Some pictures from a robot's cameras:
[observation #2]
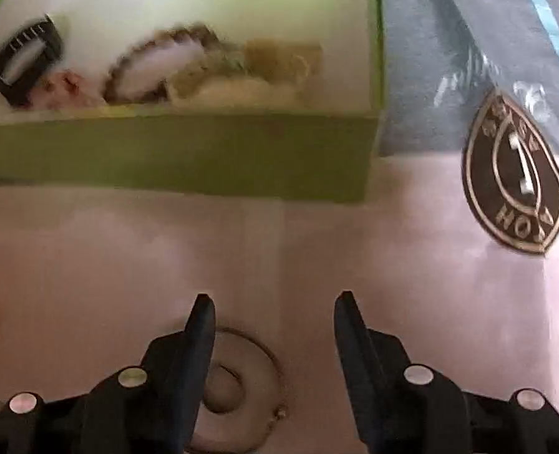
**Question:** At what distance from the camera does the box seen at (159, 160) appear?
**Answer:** Approximately 5.5 inches.

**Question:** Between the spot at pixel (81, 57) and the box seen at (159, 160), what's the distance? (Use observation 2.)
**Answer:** 5.5 inches or so.

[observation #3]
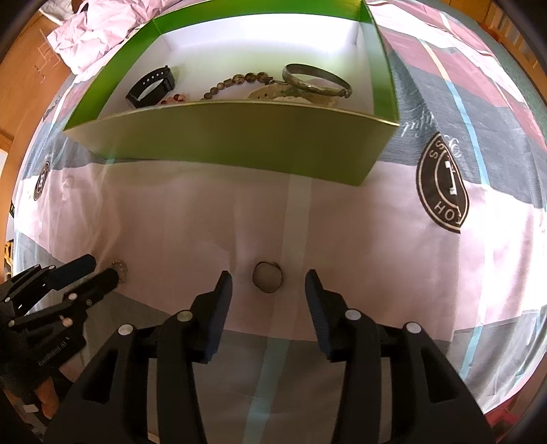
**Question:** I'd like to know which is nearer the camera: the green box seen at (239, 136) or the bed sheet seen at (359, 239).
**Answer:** Pretty sure it's the green box.

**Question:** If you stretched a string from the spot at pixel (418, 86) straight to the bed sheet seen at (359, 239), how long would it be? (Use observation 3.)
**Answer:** Just about 6.3 inches.

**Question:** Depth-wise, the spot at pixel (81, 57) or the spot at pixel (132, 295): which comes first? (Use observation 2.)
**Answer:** That would be the spot at pixel (132, 295).

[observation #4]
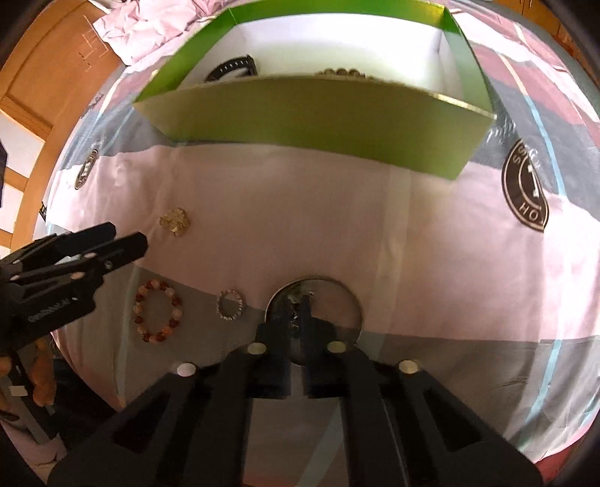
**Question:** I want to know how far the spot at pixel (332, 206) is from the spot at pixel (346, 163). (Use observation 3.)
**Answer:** About 1.3 inches, straight-line.

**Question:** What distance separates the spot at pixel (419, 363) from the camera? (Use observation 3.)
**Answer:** Estimated at 1.8 inches.

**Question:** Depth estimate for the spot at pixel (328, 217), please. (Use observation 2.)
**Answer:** It's about 6.5 inches away.

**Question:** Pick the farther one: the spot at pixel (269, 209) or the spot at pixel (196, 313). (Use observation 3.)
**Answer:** The spot at pixel (269, 209) is further.

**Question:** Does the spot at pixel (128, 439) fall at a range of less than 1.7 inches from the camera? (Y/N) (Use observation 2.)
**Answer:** N

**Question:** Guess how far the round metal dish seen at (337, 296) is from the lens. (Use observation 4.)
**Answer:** 5.4 inches, roughly.

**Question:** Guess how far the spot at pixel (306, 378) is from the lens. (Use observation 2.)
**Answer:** About 5.8 inches from the camera.

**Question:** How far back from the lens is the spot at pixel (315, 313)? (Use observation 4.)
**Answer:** Close to 5.4 inches.

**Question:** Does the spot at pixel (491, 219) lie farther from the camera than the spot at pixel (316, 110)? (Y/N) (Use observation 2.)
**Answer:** Y

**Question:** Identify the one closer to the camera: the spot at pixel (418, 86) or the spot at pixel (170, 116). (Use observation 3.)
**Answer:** The spot at pixel (170, 116) sits closer.

